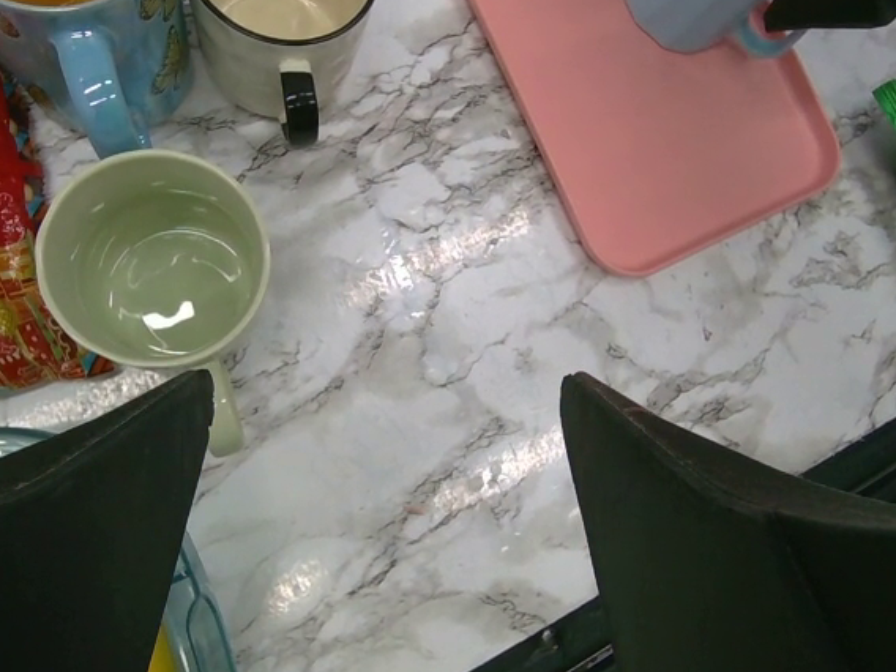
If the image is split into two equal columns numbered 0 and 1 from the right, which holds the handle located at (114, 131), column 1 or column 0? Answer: Column 1
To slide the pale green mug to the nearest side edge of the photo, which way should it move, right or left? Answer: Left
